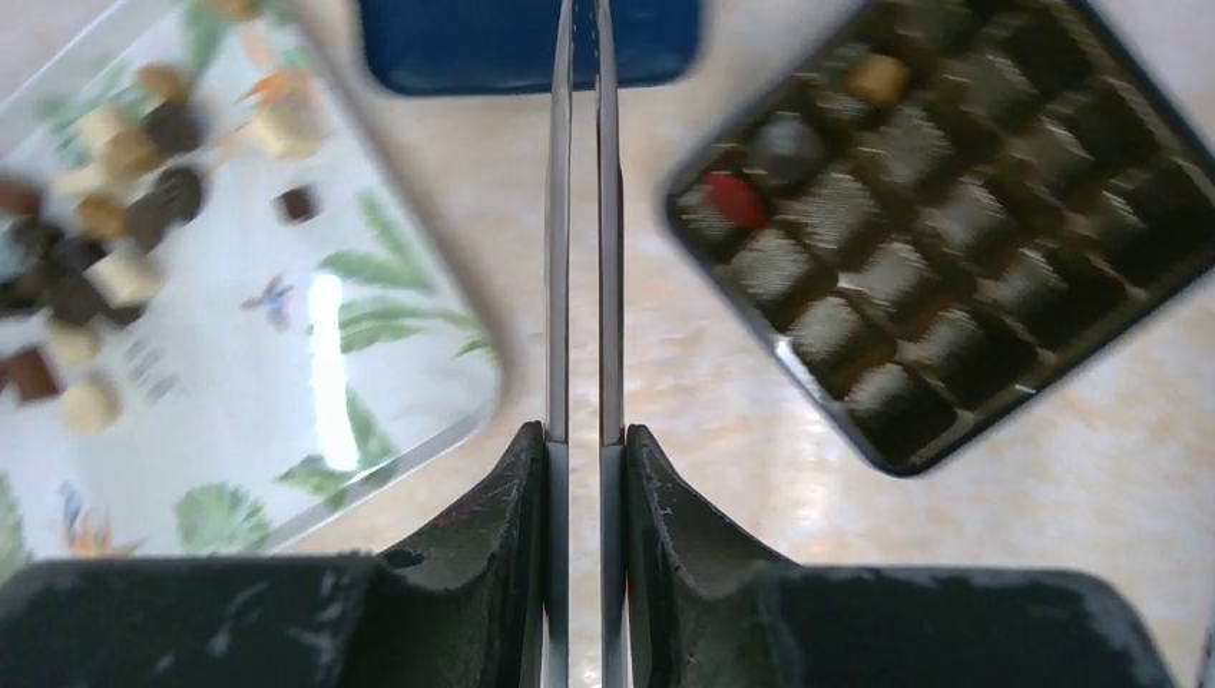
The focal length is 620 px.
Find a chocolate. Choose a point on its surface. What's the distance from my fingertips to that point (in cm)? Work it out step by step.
Where the fingertips would meet: at (591, 433), depth ~ 14.9 cm
Chocolate: at (171, 125), depth ~ 34.1 cm
Forward = object depth - fingertip depth = 34.1 - 14.9 = 19.2 cm
Right of the fingertips ~ -23.9 cm
Down from the fingertips ~ -14.4 cm
Distance = sqrt(forward**2 + right**2 + down**2) = sqrt(19.2**2 + (-23.9)**2 + (-14.4)**2) = 33.9 cm
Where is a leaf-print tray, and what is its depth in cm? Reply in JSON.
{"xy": [301, 371], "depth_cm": 38.0}
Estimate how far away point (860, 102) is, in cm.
29.1
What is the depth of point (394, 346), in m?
0.369
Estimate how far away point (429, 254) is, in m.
0.354
